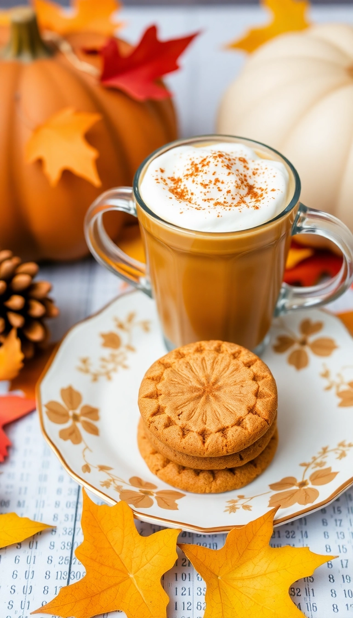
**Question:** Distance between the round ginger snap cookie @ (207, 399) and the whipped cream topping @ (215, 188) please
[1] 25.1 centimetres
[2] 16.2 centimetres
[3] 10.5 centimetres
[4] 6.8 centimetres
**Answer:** [3] 10.5 centimetres

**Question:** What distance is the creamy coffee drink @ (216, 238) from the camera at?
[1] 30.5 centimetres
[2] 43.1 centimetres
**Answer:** [2] 43.1 centimetres

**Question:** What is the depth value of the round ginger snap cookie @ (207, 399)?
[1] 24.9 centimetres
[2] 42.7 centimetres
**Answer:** [2] 42.7 centimetres

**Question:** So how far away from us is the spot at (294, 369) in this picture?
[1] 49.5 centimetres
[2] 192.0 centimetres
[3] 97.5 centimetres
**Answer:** [1] 49.5 centimetres

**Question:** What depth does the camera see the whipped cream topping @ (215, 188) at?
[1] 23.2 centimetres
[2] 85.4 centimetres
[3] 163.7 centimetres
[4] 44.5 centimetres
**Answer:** [4] 44.5 centimetres

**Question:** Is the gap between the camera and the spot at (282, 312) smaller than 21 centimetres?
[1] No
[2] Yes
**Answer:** [1] No

